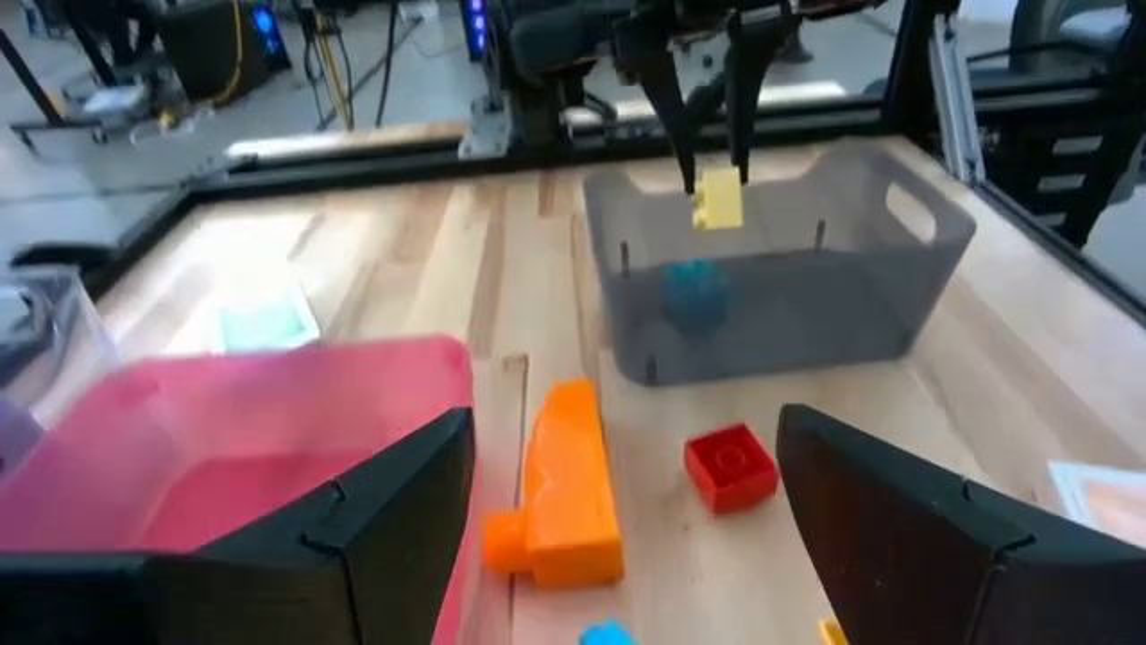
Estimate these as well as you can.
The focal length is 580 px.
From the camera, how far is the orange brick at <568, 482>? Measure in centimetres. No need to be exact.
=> 25
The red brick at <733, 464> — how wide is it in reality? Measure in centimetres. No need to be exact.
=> 4
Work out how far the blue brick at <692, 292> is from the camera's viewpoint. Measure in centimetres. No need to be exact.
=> 29
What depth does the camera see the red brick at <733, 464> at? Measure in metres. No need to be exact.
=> 0.27
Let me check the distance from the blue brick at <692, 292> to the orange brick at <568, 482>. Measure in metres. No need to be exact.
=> 0.11
